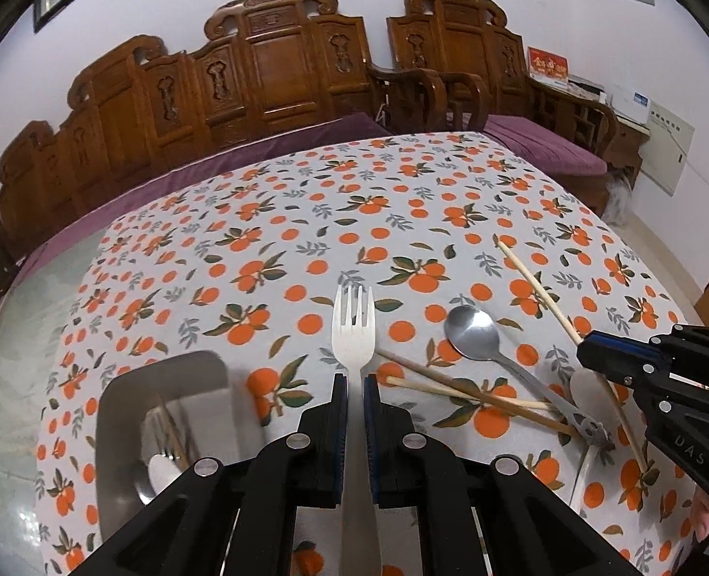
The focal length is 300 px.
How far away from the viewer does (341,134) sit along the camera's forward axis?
36.12 inches

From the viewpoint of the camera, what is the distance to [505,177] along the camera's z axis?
41.9 cm

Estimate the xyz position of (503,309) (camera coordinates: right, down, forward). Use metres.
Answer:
(0.133, 0.018, 0.243)

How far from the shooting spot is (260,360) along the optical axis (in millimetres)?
230

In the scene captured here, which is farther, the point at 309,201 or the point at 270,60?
the point at 270,60

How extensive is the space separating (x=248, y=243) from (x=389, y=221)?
171 millimetres

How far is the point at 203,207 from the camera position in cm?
43.3

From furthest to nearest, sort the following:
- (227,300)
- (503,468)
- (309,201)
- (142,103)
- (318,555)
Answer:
(142,103) → (309,201) → (227,300) → (318,555) → (503,468)

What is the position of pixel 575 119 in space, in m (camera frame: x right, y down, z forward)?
(0.925, -0.739, 0.843)

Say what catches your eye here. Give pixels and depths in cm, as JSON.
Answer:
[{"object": "white fork", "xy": [354, 329], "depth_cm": 15.5}, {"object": "metal holder", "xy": [114, 416], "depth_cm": 15.8}, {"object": "tablecloth", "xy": [405, 198], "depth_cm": 37.8}, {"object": "white spoon", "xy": [586, 389], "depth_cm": 17.9}, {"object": "steel spoon", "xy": [473, 331], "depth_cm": 21.6}, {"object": "wooden benches", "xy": [269, 87], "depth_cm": 92.4}]

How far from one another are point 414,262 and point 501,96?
134.5cm

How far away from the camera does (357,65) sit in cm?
93.9

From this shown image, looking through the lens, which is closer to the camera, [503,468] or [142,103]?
[503,468]

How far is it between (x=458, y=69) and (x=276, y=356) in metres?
1.381

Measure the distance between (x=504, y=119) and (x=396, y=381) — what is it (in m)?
1.298

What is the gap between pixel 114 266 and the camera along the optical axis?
0.361 meters

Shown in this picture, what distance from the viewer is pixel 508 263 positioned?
28.2 cm

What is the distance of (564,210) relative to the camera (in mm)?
350
